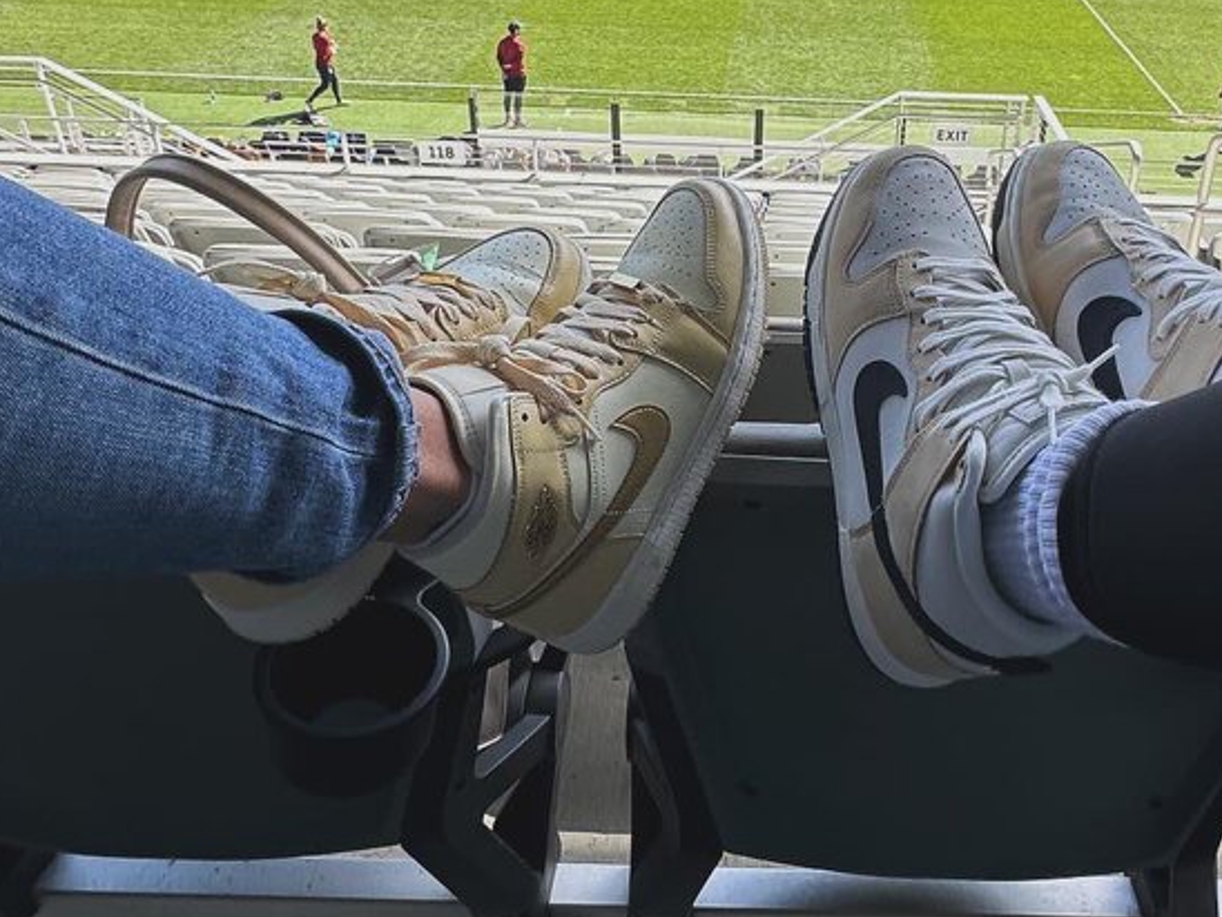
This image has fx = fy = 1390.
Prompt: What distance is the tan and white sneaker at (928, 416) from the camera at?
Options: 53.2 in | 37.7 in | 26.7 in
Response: 26.7 in

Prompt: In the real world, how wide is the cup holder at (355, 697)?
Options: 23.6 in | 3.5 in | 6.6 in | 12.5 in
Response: 3.5 in

